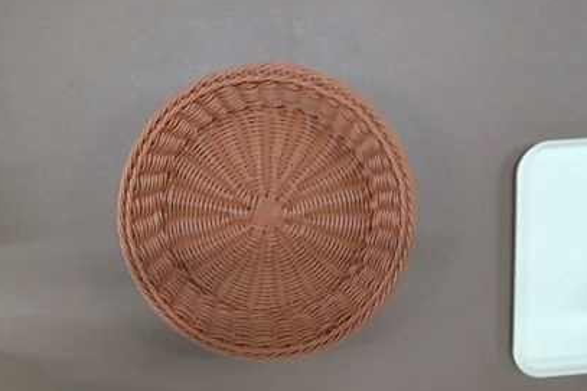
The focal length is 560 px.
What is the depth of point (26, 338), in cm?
62.5
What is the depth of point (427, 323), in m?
0.630
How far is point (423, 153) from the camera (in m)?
0.591
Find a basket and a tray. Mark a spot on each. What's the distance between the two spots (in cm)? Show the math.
Basket: at (267, 218), depth ≈ 58.9 cm
Tray: at (584, 319), depth ≈ 63.1 cm
Offset in the image plane ≈ 37.6 cm
Depth offset = 63.1 − 58.9 = 4.2 cm
Straight-line distance = √(offset in the image plane² + depth offset²) = √(37.6² + 4.2²) = 37.8 cm
